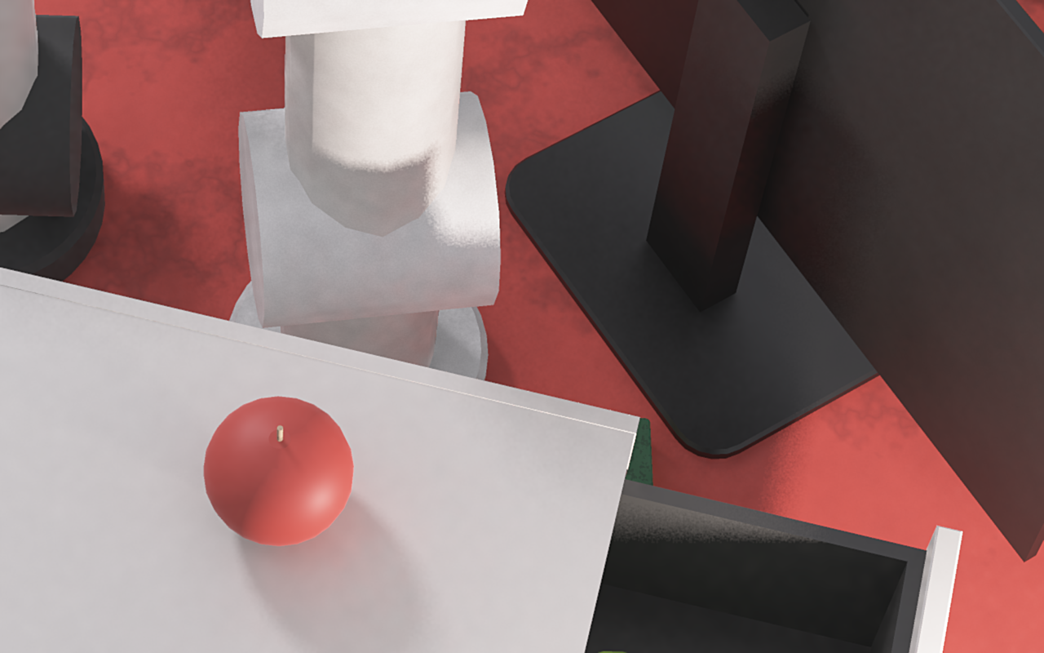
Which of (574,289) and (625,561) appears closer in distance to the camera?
(625,561)

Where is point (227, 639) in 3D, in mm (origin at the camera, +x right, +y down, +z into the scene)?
(-129, 137, 1415)

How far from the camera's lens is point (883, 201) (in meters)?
1.63

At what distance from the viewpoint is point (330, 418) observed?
142.2cm

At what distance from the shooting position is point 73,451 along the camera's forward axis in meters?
1.45

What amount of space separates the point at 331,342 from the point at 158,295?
0.549ft

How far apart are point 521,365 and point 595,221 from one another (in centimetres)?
10.0

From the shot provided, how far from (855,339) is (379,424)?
0.36m

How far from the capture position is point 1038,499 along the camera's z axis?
162.9cm

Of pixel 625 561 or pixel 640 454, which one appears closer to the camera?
pixel 625 561

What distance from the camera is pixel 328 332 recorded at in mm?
1683

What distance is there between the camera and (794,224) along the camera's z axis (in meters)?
1.73

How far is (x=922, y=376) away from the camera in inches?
66.16

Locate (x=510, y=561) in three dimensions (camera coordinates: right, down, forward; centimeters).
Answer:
(-0.5, 10.5, 144.5)

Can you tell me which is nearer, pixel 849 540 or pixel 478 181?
pixel 849 540

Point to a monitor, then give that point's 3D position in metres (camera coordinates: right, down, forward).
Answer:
(855, 197), at (0.171, -0.066, 1.653)

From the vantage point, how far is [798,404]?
180.5 centimetres

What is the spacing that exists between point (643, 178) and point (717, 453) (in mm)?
181
